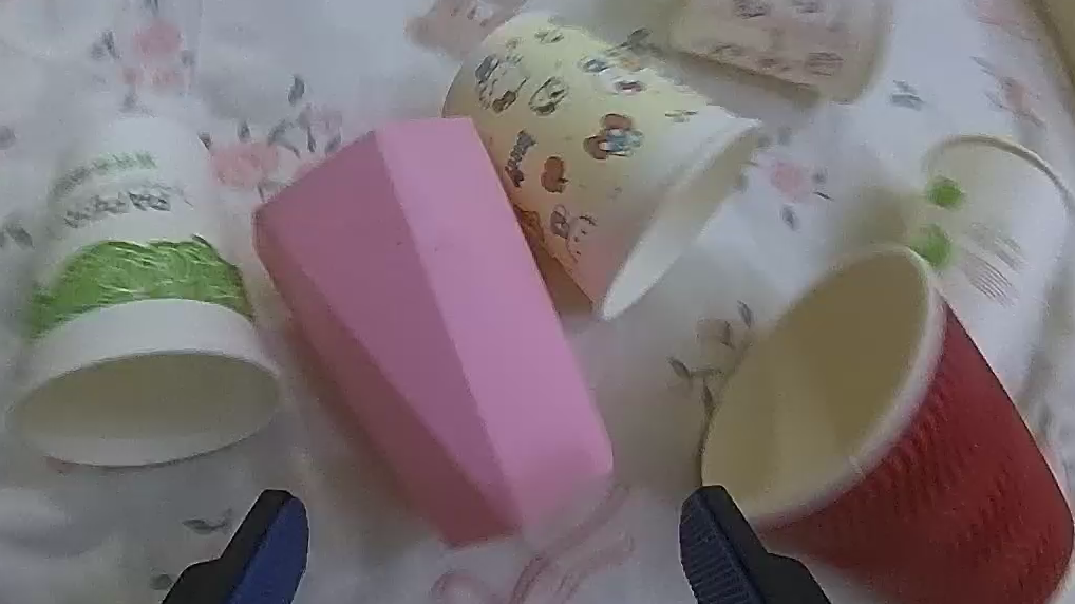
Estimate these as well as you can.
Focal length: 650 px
Suppose a cable pulls the pale patterned cup located at (781,10) and the red ribbed cup located at (924,464) toward the lens at the same speed. Does the red ribbed cup located at (924,464) arrive first?
yes
After swapping the pale patterned cup located at (781,10) with the pink faceted cup located at (438,326), is the pale patterned cup located at (781,10) on the right or left side of the pink faceted cup located at (438,326), as seen by the camera?
left
To put a marker next to the pink faceted cup located at (438,326) on the side farthest from the red ribbed cup located at (924,464), should it go on the left or right of the pink faceted cup located at (438,326) in the photo?
left
If a crop box centered on the red ribbed cup located at (924,464) were slid until it was centered on the cartoon-print cup located at (597,157), would it slide left or right?
left
Reading the image line by line, starting at the top like a page of text, which of the cartoon-print cup located at (597,157) or the pink faceted cup located at (438,326) comes earlier?
the cartoon-print cup
